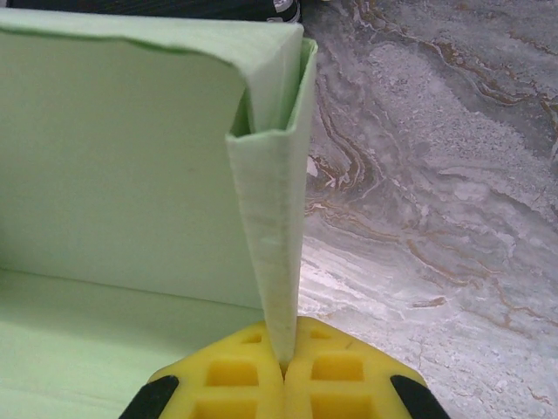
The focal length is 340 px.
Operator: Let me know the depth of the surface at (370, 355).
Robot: 7.0 cm
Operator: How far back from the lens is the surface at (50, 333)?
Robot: 13.2 cm
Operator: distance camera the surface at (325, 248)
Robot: 28.6 cm
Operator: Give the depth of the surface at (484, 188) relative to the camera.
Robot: 26.2 cm
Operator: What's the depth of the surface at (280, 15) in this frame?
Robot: 27.7 cm
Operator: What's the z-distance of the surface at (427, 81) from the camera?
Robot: 28.6 cm
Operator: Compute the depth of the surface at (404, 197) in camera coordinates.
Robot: 27.7 cm
